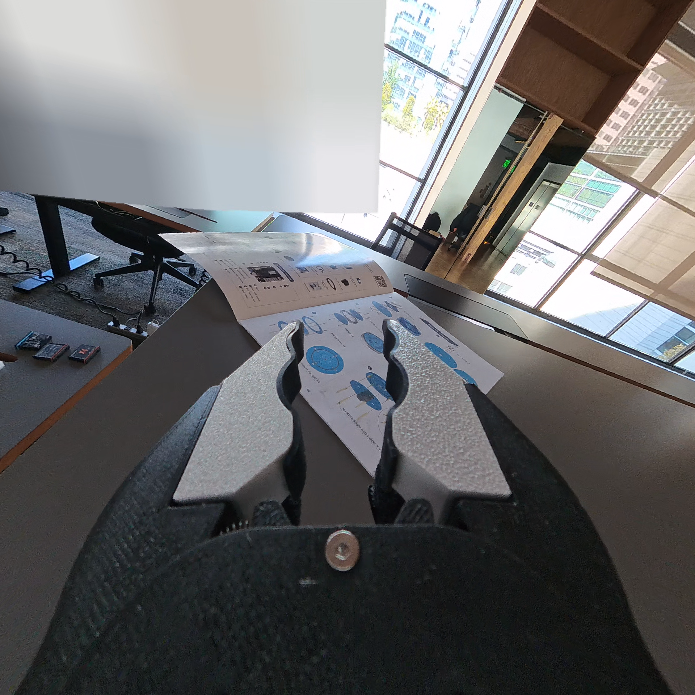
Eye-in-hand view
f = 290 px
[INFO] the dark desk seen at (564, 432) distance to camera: 0.35 meters
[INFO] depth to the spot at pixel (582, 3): 2.13 meters
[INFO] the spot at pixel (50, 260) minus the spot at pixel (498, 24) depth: -0.67 meters
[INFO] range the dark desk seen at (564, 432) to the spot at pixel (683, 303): 5.13 meters
